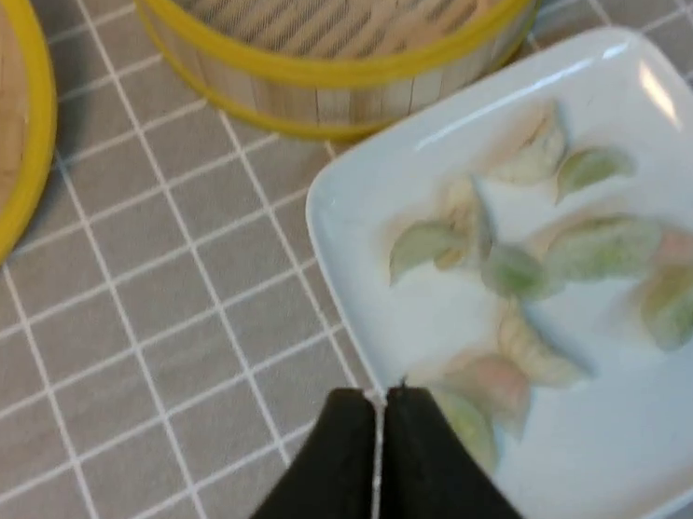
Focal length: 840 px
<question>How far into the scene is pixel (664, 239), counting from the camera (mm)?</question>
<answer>452 millimetres</answer>
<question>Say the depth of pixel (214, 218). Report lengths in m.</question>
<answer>0.472 metres</answer>
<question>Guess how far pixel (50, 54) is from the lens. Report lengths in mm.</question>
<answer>505 millimetres</answer>
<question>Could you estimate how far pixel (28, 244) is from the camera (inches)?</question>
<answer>18.4 inches</answer>
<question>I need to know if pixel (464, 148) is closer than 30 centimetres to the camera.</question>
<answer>No</answer>
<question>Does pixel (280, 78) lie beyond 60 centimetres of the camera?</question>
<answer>No</answer>
